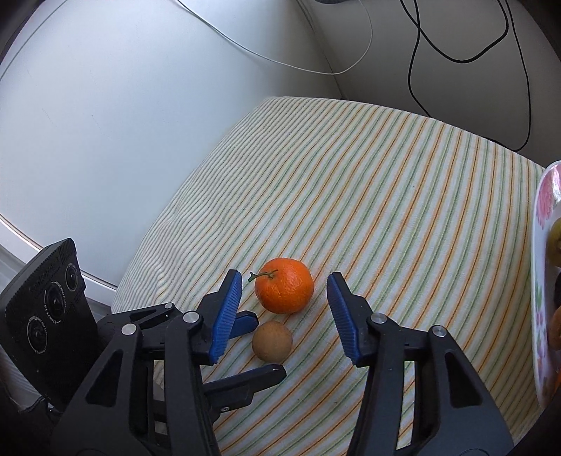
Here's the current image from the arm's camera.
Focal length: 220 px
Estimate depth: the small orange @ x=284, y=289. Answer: approximately 114 mm
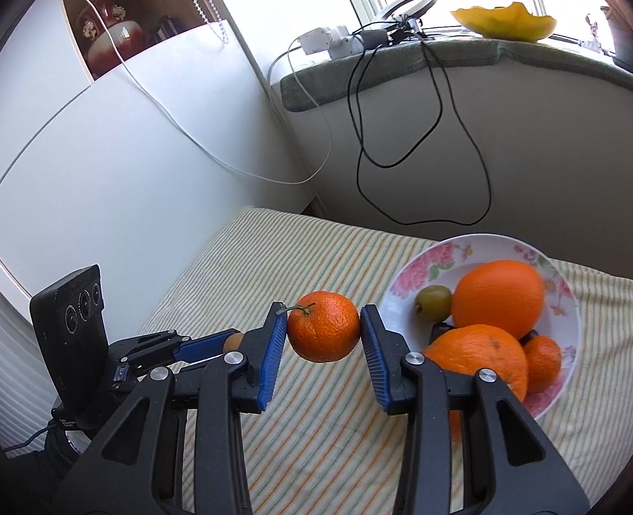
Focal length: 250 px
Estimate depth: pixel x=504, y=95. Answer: approximately 220 mm
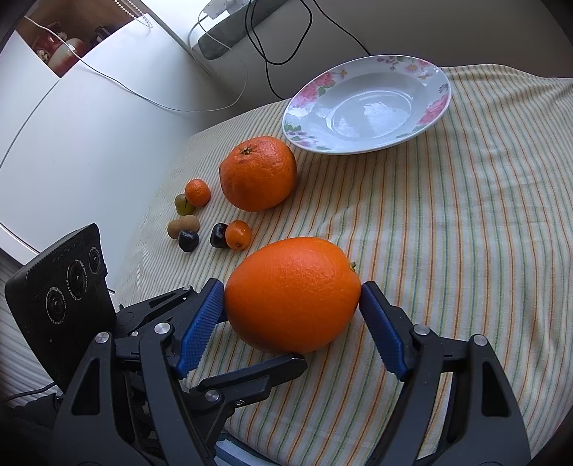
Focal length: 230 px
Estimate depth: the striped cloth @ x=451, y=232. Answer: approximately 115 mm
